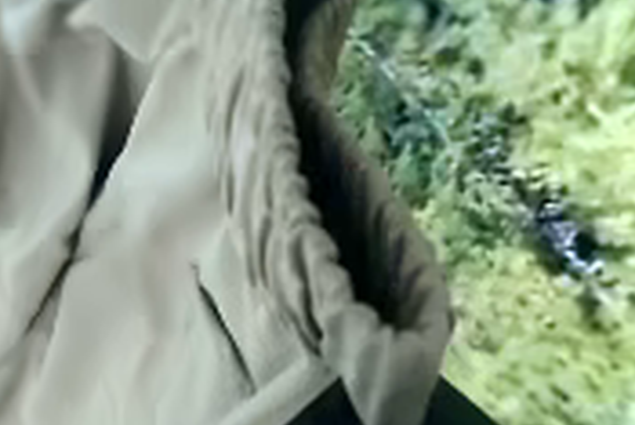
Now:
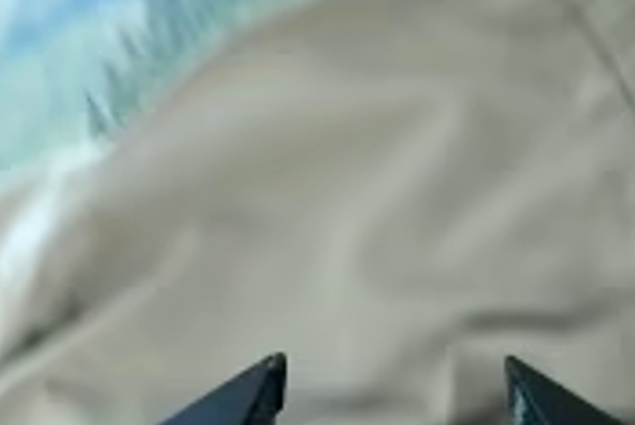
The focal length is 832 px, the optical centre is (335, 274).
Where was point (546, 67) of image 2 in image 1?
out of view
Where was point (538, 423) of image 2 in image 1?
on the gripper
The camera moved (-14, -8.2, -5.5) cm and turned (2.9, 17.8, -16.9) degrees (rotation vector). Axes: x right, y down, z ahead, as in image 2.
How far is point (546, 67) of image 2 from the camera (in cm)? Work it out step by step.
In image 1: out of view, so can't triangulate
Depth ≈ 29.5 cm
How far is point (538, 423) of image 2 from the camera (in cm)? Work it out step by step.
In image 1: it moves with the camera, so can't triangulate
Depth ≈ 14.8 cm
